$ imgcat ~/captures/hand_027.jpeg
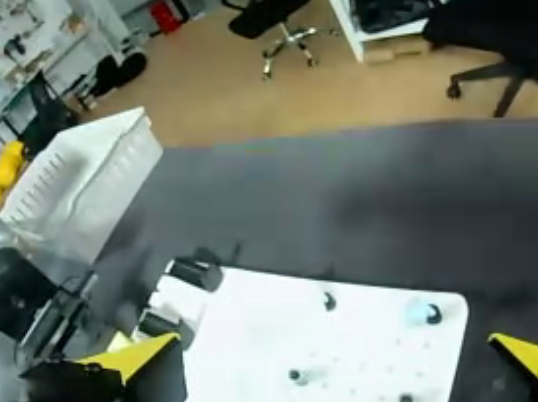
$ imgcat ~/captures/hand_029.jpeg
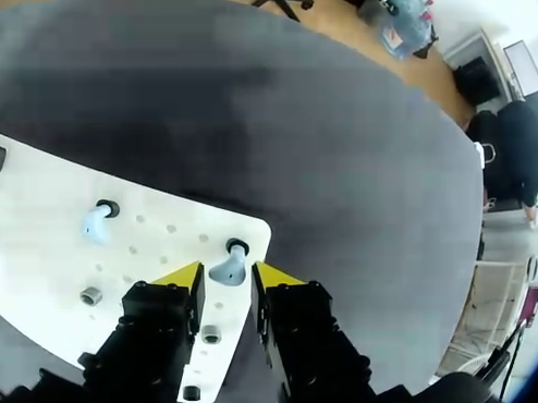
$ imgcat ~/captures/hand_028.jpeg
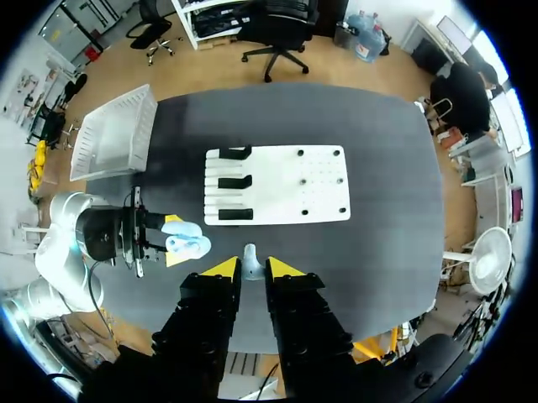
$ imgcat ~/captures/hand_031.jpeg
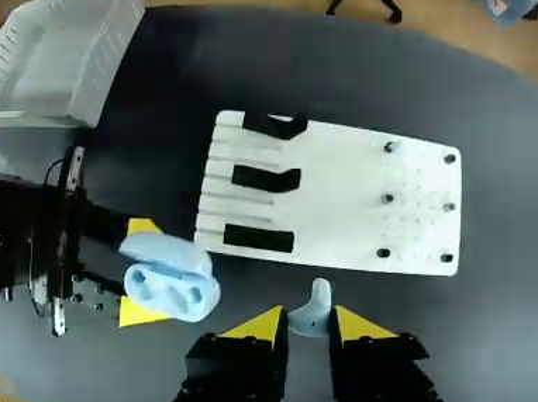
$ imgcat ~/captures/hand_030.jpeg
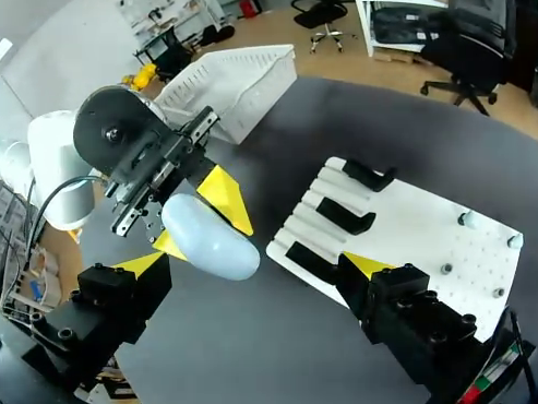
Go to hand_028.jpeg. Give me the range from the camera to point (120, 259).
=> approximately 0.36 metres
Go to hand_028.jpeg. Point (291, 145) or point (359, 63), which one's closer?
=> point (291, 145)
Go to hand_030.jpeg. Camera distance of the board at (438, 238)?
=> approximately 0.20 metres
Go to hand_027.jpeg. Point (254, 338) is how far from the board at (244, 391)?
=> approximately 0.04 metres
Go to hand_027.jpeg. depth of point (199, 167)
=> approximately 0.55 metres
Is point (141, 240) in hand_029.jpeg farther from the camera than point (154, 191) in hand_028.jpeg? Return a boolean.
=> false
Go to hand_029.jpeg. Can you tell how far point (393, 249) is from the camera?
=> approximately 0.18 metres
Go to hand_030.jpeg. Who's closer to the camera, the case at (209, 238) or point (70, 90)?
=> the case at (209, 238)
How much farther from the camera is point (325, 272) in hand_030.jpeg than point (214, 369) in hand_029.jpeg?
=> 0.09 metres
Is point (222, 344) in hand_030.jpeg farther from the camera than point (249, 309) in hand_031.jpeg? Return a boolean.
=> false
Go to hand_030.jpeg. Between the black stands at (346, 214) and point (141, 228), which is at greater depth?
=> point (141, 228)
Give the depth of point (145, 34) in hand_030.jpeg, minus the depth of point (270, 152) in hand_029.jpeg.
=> 2.64 metres
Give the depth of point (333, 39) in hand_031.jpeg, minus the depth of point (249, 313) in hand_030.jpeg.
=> 0.10 metres
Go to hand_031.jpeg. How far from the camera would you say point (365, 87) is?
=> approximately 0.34 metres
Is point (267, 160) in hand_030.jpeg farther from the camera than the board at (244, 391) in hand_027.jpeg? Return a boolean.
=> true
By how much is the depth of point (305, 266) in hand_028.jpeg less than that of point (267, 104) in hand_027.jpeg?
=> 1.85 metres
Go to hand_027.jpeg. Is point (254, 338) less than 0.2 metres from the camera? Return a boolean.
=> false
